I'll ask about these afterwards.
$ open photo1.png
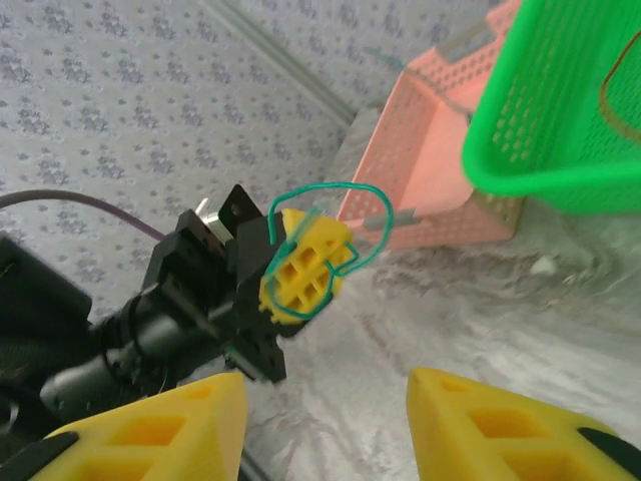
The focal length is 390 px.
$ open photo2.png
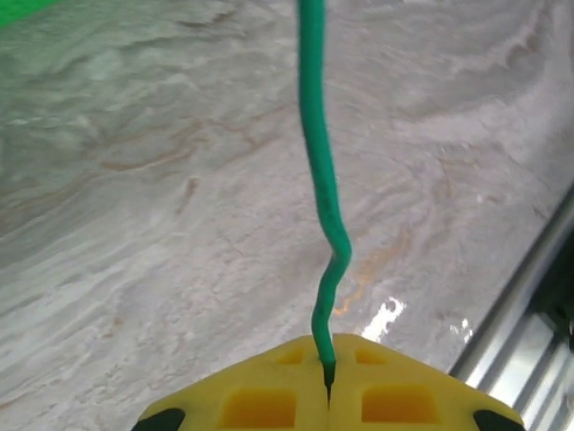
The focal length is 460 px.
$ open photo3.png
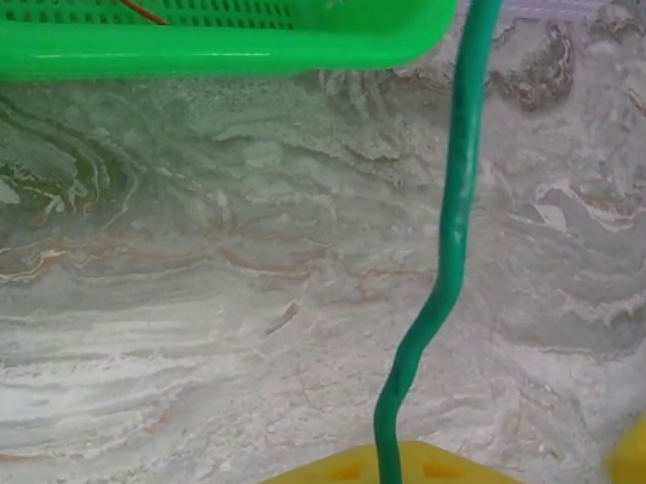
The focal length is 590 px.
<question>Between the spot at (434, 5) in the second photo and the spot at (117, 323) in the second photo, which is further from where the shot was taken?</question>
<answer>spot at (434, 5) in the second photo</answer>
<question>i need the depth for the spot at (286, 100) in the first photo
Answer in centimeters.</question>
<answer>88.7</answer>
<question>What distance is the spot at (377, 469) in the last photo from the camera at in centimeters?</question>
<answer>7.8</answer>
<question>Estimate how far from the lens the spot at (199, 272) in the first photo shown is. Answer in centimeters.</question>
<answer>21.2</answer>
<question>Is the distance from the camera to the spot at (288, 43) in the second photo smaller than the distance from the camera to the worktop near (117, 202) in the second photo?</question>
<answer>No</answer>
